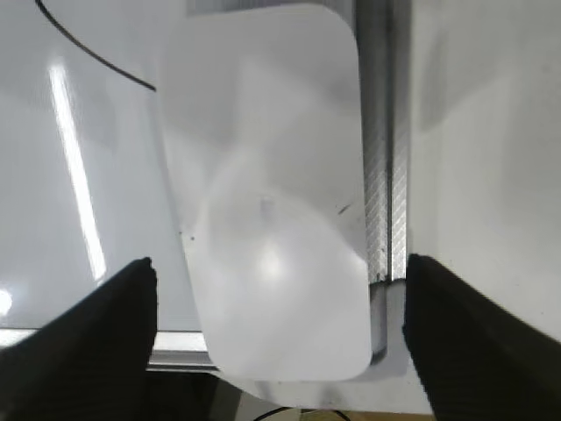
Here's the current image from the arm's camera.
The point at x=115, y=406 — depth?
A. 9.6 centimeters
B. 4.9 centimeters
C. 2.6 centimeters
A
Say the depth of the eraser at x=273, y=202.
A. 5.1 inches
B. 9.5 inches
A
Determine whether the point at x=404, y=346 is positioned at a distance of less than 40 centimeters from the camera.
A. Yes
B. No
A
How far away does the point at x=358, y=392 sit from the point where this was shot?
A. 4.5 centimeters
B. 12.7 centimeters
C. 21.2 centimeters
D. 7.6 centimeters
C
